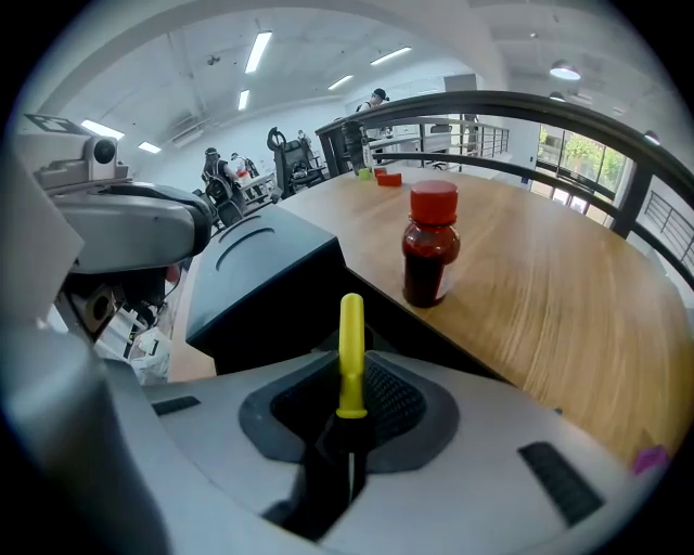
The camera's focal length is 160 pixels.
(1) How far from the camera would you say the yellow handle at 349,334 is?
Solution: 11.6 centimeters.
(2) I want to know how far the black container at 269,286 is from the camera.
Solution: 11.5 centimeters.
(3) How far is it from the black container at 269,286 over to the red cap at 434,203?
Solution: 12.4 centimeters.
